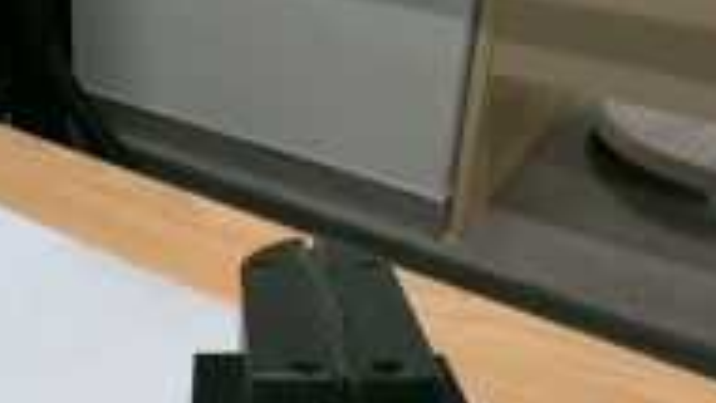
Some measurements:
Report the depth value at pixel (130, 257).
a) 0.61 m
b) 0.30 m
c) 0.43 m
c
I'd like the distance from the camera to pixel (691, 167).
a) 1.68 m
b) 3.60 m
a
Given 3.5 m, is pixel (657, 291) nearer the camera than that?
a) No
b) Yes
b
